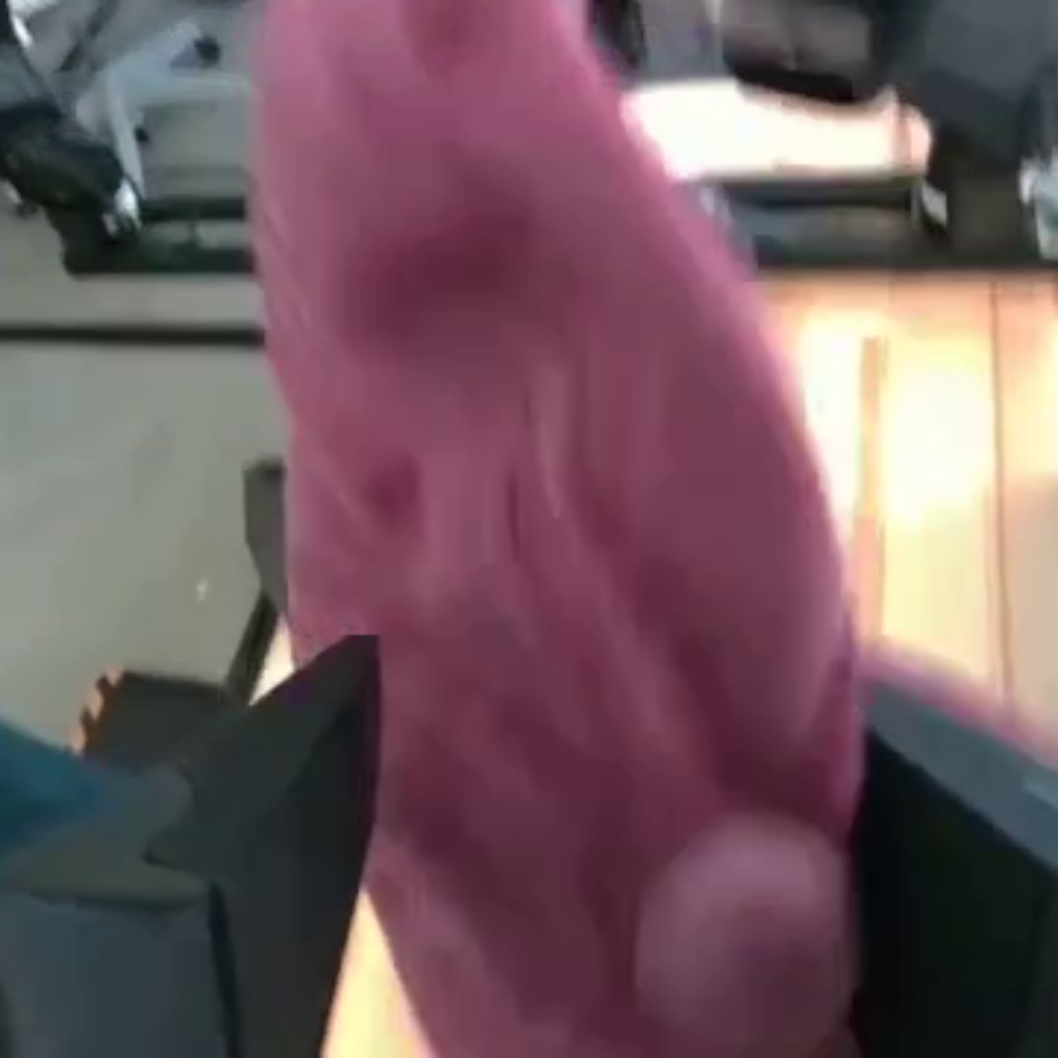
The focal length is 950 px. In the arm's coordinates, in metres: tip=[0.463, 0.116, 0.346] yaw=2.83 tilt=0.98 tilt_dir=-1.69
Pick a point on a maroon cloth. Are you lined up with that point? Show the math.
Maroon cloth: at (574, 592)
Spot straight below the gripper: (591, 694)
Offset right in the image ≈ 0.003 m
Offset up in the image ≈ -0.001 m
Image right, in the arm's axes = (cos(yaw), sin(yaw)) = (cos(2.83), sin(2.83)) = (-0.952, 0.307)
Image up, in the arm's axes = (-sin(yaw), cos(yaw)) = (-0.307, -0.952)
Move = offset right * image right + offset up * image up = 0.003 * (-0.952, 0.307) + (-0.001) * (-0.307, -0.952) = (-0.003, 0.002) m
New position = tip + move = (0.463, 0.116) + (-0.003, 0.002) = (0.460, 0.118) m
Distance to move = sqrt((-0.003)^2 + 0.002^2) = 0.004 m
Lined up (within 0.02 m)? 0.004 < 0.02, so yes
